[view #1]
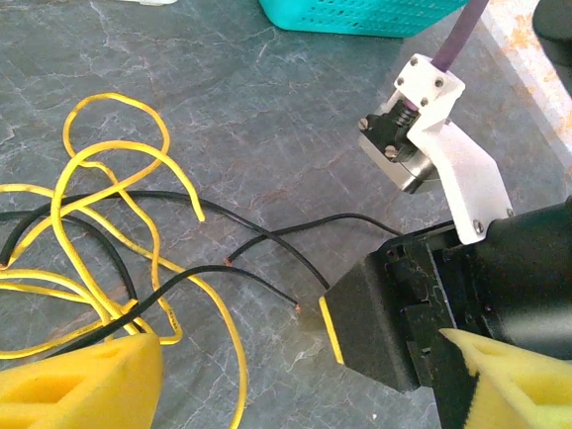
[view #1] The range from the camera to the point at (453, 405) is 0.082 m.
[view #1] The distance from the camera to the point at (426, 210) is 0.317 m.
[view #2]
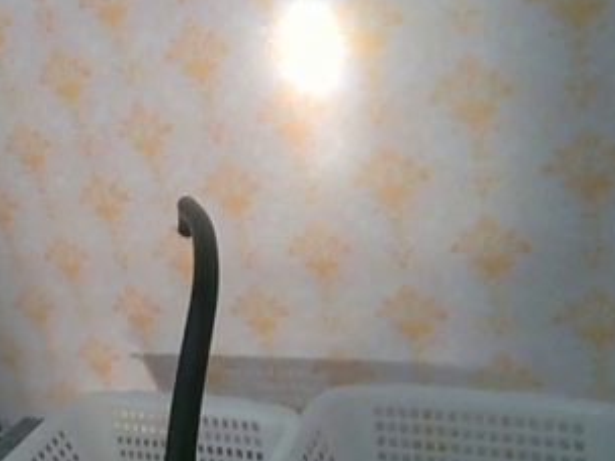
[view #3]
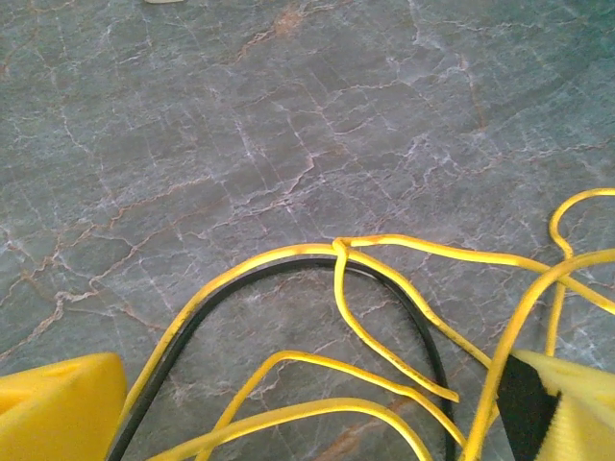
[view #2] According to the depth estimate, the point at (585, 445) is 0.629 m from the camera.
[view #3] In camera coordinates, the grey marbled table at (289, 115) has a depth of 0.160 m.
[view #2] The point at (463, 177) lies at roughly 0.624 m from the camera.
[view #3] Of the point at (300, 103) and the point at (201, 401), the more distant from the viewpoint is the point at (300, 103).
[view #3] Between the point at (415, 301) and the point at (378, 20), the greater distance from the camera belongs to the point at (378, 20).
